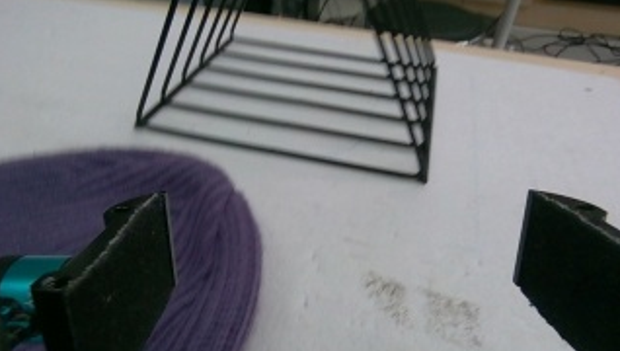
* **estimated depth of the purple beanie at (34,227):** 0.197 m
* **foreground pick, the spot at (268,65) vs the spot at (447,129):** the spot at (447,129)
* **depth at the spot at (43,82):** 0.328 m
* **far object the spot at (82,73) vs the spot at (240,30):** the spot at (240,30)
* **viewer distance to the spot at (457,32):** 1.092 m
* **measured depth of the spot at (459,16):** 1.175 m
* **direct distance the spot at (43,82)–the spot at (82,73):** 0.030 m
